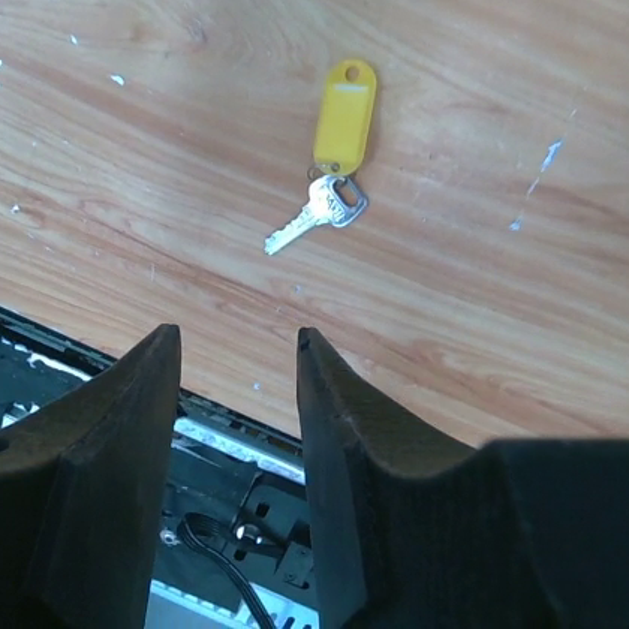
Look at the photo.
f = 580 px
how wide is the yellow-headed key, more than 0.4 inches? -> yes
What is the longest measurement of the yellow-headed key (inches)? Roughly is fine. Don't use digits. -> two inches
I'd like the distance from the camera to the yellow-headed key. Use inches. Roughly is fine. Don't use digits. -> ten inches
